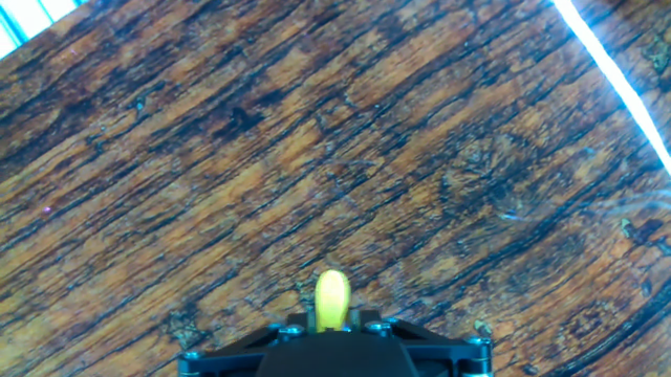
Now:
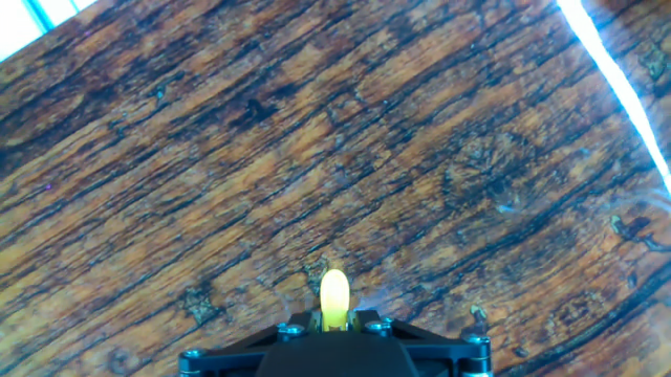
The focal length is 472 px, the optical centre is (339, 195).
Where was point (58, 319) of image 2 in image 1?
[34, 349]
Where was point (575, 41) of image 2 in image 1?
[572, 36]
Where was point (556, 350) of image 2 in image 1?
[568, 366]
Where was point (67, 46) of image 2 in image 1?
[42, 59]
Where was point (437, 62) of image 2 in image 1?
[430, 62]
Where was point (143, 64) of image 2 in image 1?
[121, 75]
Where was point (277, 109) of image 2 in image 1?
[263, 117]
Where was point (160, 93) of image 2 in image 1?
[140, 105]
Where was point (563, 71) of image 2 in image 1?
[562, 67]
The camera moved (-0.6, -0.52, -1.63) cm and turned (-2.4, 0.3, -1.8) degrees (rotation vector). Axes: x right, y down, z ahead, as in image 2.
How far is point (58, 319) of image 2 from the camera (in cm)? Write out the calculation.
Same point in image 1: (34, 349)
Lens distortion: small
Corrected for the turn = (34, 349) rotated by (2.4, -0.3, 1.8) degrees = (30, 318)
Shift in x = 30 - 58 = -28 px
Pixels from centre = 30 - 339 = -309 px
Depth = (focal length × move right - pixels from centre × move ahead) / shift = (472 × (-0.6) - (-309) × (-1.63)) / (-28) = (-283.2 - 503.67) / (-28) = -786.87 / (-28) = 28.1 cm
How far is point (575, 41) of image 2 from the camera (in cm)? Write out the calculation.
Same point in image 1: (572, 36)
Lens distortion: small
Corrected for the turn = (572, 36) rotated by (2.4, -0.3, 1.8) degrees = (578, 22)
Shift in y = 22 - 41 = -19 px
Pixels from centre = 22 - 195 = -173 px
Depth = (focal length × move down - pixels from centre × move ahead) / shift = (472 × (-0.52) - (-173) × (-1.63)) / (-19) = (-245.44 - 281.99) / (-19) = -527.43 / (-19) = 27.8 cm
